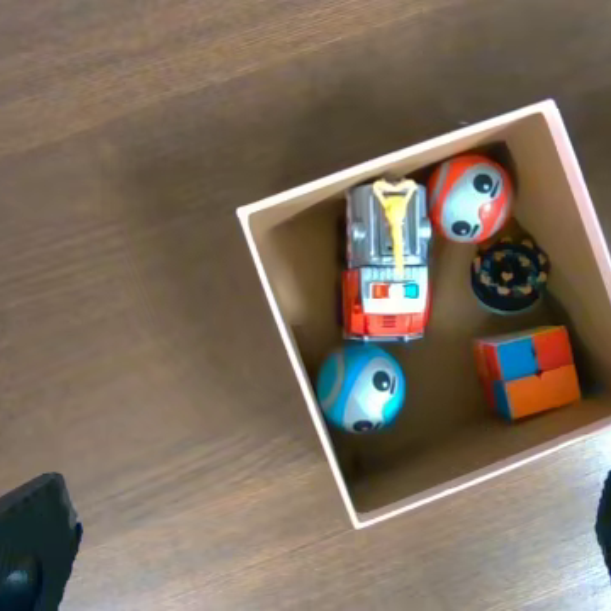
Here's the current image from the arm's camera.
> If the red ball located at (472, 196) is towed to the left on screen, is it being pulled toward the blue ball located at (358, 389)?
yes
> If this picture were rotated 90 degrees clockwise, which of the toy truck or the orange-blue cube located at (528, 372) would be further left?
the orange-blue cube
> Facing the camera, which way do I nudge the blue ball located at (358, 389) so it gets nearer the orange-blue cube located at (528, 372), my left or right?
left
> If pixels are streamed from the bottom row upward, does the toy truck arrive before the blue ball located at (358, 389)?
no
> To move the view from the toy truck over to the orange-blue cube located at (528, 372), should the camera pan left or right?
right
